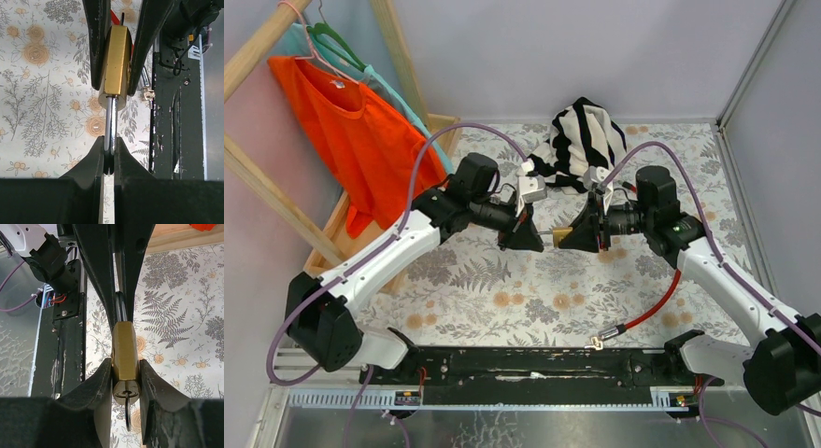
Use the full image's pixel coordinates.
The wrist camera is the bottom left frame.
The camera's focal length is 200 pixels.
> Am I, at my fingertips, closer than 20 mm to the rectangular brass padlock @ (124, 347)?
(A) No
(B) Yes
(A) No
